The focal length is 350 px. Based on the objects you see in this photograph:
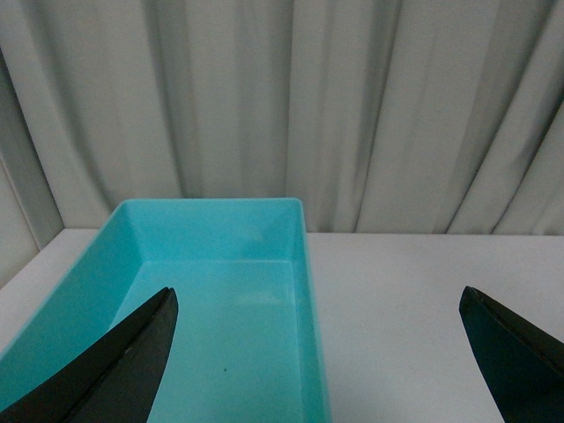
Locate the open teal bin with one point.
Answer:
[212,233]

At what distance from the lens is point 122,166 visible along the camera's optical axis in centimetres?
53.5

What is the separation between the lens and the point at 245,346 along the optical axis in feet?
1.293

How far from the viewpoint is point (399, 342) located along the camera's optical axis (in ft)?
1.341

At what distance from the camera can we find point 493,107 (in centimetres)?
48.6

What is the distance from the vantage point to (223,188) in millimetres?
541

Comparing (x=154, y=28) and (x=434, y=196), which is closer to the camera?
(x=154, y=28)

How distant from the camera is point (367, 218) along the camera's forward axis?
0.577 m

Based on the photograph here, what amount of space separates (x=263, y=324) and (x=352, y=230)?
0.250 m

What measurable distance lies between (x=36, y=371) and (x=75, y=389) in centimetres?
30.6

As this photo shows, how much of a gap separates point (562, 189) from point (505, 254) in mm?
127

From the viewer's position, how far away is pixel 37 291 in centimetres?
47.7

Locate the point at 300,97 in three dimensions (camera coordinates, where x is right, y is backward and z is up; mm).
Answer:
(25, -462, 157)

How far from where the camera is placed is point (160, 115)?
477 millimetres

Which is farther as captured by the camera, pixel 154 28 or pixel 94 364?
pixel 154 28

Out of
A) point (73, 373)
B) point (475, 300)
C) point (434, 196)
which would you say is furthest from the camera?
point (434, 196)

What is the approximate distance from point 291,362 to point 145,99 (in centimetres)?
37.8

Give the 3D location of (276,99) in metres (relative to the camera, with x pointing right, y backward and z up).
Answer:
(-0.007, -0.479, 0.160)
